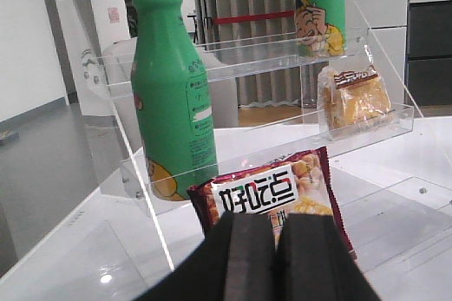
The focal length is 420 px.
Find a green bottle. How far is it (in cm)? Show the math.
Pixel: (168, 73)
Edge pixels: (132, 83), (205, 71)
Size in the image = √((205 − 132)² + (83 − 71)²) = 74 px
True size ≈ 6.2 cm
Distance from the camera = focal length × true size / size in the image = 420 × 6.2 / 74 = 35.2 cm
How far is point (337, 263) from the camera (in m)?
0.091
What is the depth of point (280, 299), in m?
0.081
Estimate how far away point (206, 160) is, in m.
0.390
